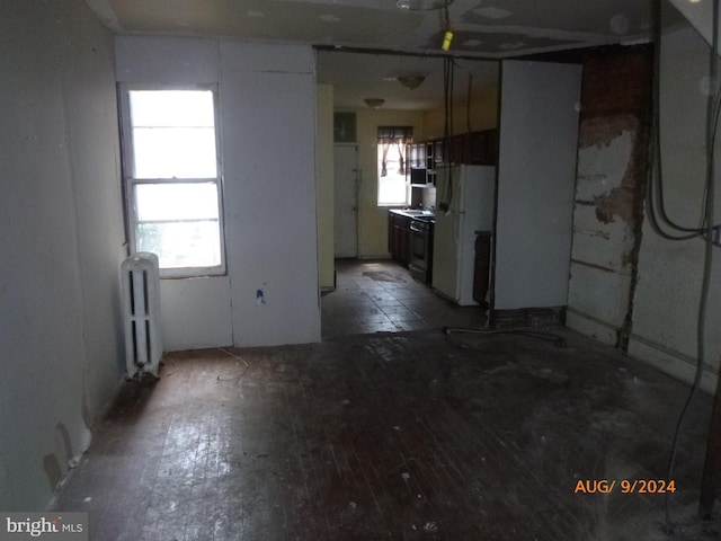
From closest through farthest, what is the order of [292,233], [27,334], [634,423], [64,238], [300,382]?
[27,334] < [64,238] < [634,423] < [300,382] < [292,233]

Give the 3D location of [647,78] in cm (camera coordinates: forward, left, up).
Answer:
(412, -234, 157)

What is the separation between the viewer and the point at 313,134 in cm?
442

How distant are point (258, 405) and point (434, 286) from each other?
366 centimetres

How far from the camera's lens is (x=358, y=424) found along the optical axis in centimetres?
319

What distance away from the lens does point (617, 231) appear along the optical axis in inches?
177

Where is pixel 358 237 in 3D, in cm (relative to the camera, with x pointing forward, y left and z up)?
(919, 3, 61)

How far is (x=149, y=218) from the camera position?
4285 millimetres

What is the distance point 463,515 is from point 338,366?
6.39 ft

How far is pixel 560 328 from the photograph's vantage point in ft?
16.9

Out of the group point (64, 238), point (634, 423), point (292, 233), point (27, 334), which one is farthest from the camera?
point (292, 233)

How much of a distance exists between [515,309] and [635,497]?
2790 millimetres

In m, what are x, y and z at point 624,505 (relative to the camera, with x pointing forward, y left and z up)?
(2.42, -1.27, -1.13)

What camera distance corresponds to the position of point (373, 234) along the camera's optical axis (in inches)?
364

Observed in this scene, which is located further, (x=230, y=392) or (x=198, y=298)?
(x=198, y=298)

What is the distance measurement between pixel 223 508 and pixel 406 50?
383 cm

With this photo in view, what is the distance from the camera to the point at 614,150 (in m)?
4.50

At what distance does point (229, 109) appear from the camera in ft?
13.9

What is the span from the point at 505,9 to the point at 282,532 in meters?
3.39

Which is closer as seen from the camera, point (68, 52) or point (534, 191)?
point (68, 52)

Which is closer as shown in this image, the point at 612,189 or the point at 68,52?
the point at 68,52

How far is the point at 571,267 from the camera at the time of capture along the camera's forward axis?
16.9 ft

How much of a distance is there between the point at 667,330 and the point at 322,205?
13.4ft
